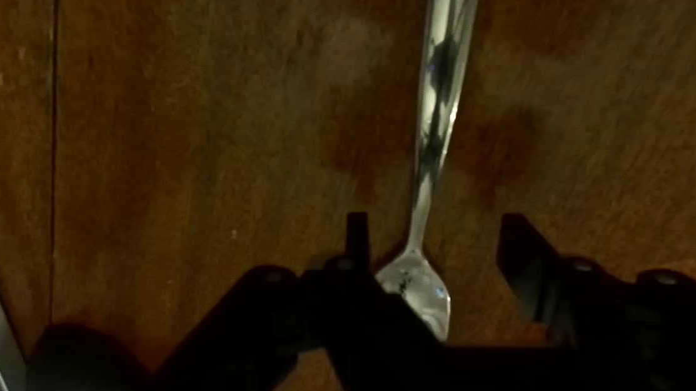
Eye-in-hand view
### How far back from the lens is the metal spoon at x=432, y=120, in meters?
0.168 m.

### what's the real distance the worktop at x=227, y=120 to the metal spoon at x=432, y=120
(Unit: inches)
Roughly 3.1 in in a straight line.

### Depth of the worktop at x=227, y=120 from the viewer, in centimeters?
That's 17.8 cm.

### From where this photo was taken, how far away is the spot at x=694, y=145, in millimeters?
It's 169 mm away.

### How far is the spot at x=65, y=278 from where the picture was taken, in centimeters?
21.6 cm or so.

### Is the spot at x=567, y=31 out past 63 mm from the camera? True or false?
True

